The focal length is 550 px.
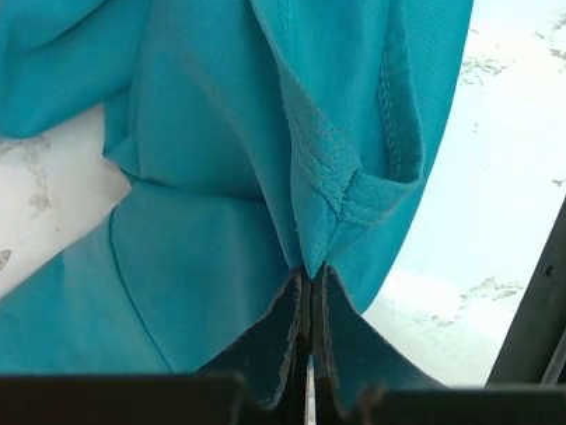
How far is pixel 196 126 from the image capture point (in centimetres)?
17.4

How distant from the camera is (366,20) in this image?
15.2 centimetres

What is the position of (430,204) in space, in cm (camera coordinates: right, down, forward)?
(6.2, -0.4, 22.7)

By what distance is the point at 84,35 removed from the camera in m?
0.20

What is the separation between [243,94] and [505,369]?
0.17 m

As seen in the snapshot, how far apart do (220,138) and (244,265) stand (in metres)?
0.04

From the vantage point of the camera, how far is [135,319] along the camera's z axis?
20.9 cm

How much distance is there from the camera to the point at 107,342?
0.22 m

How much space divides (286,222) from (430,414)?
0.12 meters

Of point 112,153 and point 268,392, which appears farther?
point 112,153

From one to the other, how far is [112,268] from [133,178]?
0.114 feet

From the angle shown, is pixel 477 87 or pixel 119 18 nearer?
pixel 119 18

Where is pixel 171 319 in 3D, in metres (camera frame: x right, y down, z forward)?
(-0.040, 0.038, 0.200)

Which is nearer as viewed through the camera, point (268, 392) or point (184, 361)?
point (268, 392)

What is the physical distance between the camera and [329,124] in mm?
133

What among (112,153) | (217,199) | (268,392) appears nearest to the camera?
(268,392)

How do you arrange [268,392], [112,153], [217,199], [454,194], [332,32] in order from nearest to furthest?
[268,392] → [332,32] → [217,199] → [112,153] → [454,194]

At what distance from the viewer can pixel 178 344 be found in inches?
7.93

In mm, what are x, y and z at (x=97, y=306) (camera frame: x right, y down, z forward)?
(-72, 36, 217)

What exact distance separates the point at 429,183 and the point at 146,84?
0.389 ft

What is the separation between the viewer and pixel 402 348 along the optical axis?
0.24m

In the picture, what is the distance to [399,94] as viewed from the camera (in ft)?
0.54

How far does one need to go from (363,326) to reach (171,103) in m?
0.10
